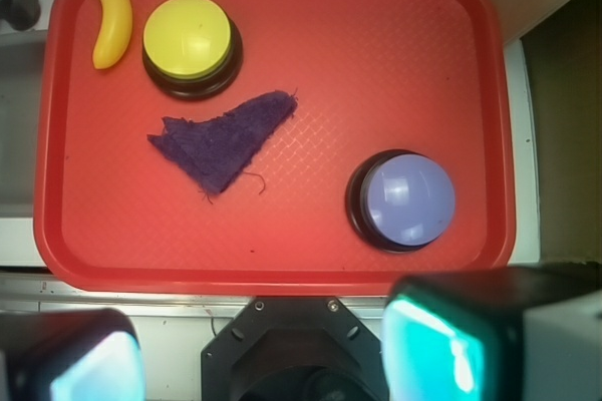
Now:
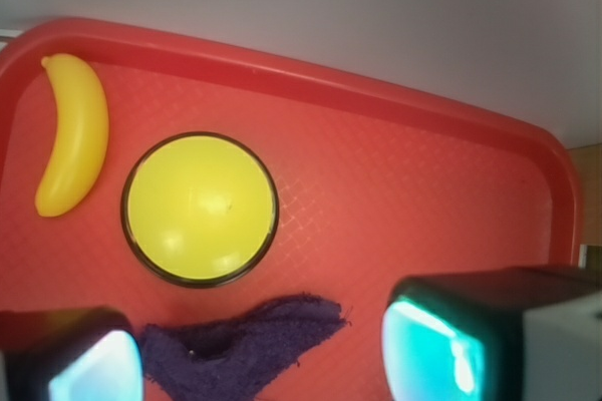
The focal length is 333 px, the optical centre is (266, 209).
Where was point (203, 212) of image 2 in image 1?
[186, 33]
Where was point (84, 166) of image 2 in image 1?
[118, 32]
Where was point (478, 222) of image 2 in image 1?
[402, 39]
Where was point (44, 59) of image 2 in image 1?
out of view
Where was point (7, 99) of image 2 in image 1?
[71, 11]
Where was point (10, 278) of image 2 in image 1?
[81, 113]
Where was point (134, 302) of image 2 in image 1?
[158, 116]
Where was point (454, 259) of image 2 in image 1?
[385, 67]
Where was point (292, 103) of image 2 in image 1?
out of view
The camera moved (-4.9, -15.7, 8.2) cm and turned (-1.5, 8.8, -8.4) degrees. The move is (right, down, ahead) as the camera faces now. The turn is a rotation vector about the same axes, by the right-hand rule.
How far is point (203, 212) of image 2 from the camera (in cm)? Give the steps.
In image 1: (186, 33)
Lens distortion: small
Corrected for the turn = (186, 33) rotated by (1.5, -8.8, 8.4) degrees = (157, -1)
Parallax in y = -1 − 212 = -213 px
Pixels from centre = -1 − 209 = -210 px
Depth = (focal length × move down − pixels from centre × move ahead) ÷ parallax = (333 × (-15.7) − (-210) × 8.2) ÷ (-213) = (-5228.1 − (-1722)) ÷ (-213) = -3506.1 ÷ (-213) = 16.5 cm
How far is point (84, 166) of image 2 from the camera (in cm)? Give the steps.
In image 1: (118, 32)
Lens distortion: too large to triangulate
Depth ≈ 16.7 cm
